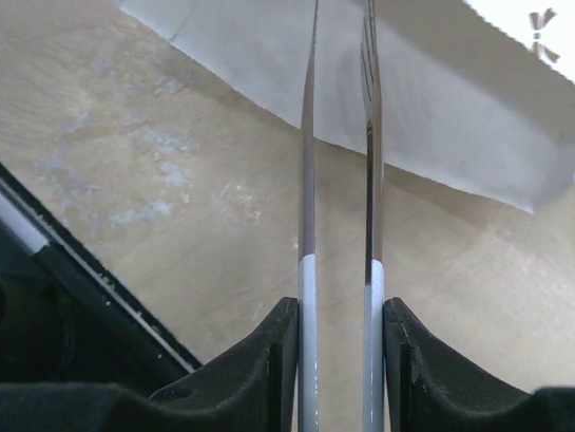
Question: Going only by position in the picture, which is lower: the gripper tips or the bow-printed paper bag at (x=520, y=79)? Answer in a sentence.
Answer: The gripper tips are lower in the picture.

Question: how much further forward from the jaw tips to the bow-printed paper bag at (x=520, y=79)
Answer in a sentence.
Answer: The forward distance from the fingertips along the approach axis to the bow-printed paper bag is 7.0 cm.

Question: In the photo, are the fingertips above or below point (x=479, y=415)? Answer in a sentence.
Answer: The fingertips appear above point (x=479, y=415) in the photo.

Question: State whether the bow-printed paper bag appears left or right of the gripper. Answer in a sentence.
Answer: Relative to my fingers, the bow-printed paper bag is on my right.

